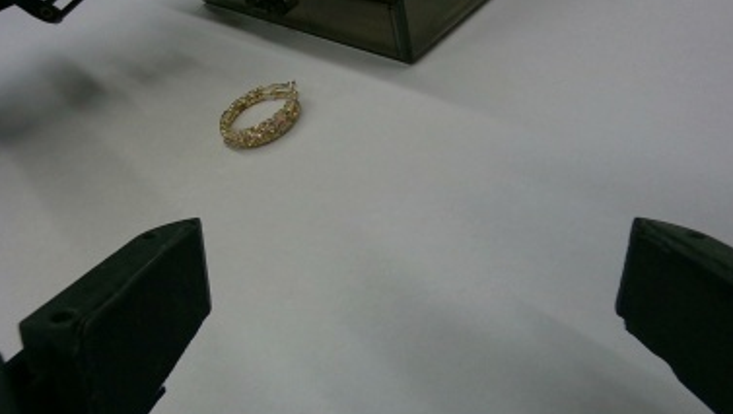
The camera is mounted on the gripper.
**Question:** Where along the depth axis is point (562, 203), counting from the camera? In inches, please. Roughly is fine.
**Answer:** Roughly 6 in from the viewpoint.

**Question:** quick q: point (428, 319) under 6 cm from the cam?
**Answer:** No

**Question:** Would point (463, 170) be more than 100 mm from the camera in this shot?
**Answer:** Yes

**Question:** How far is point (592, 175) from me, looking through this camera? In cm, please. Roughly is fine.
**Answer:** I'd estimate 15 cm.

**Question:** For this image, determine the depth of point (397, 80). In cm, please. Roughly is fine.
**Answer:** Maybe 22 cm.

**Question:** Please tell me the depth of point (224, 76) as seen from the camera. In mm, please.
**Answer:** Roughly 265 mm from the viewpoint.

